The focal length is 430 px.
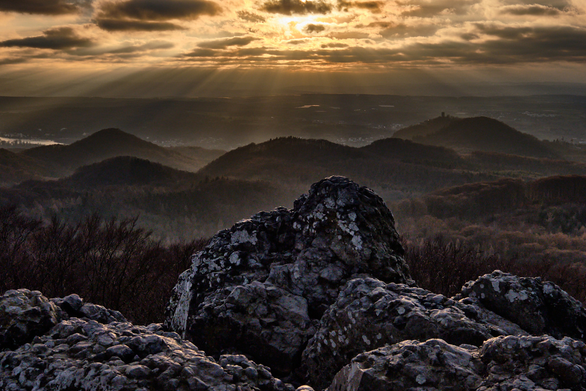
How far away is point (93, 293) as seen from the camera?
2719cm

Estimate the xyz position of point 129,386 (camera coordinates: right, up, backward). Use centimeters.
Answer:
(-230, -271, -619)

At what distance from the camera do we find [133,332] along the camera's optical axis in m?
8.04

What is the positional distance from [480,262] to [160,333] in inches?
1472

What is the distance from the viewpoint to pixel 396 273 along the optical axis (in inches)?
476

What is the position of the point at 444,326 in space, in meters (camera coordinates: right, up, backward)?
(3.06, -2.65, -8.45)

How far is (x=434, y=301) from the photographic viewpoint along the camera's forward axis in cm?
942

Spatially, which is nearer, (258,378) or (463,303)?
(258,378)

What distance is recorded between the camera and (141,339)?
730 cm

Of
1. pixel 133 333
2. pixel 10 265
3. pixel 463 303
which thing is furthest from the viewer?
pixel 10 265

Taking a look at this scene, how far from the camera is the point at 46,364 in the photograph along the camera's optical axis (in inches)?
274

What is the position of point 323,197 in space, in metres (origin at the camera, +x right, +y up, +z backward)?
(0.95, -0.07, -13.16)

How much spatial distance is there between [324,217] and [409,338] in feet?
16.3

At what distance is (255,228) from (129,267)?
26.0m

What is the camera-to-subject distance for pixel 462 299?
10.5 metres

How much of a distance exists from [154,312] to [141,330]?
18031 millimetres

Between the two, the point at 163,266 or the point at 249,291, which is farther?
the point at 163,266

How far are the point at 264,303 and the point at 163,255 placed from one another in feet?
111

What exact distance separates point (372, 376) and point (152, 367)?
340 centimetres

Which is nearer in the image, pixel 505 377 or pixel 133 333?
pixel 505 377

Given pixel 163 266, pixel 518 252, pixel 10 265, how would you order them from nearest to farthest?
1. pixel 10 265
2. pixel 163 266
3. pixel 518 252

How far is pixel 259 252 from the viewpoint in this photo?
1327 cm

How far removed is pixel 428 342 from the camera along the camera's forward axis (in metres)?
7.07
